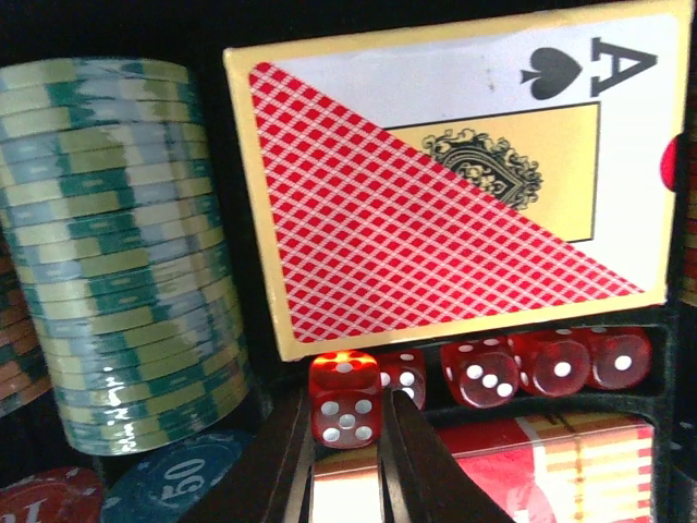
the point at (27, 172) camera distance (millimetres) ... 68
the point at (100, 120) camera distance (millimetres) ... 69
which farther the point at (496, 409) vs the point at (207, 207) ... point at (496, 409)
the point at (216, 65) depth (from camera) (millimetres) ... 83
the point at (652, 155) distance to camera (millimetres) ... 87
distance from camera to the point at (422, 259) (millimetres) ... 91
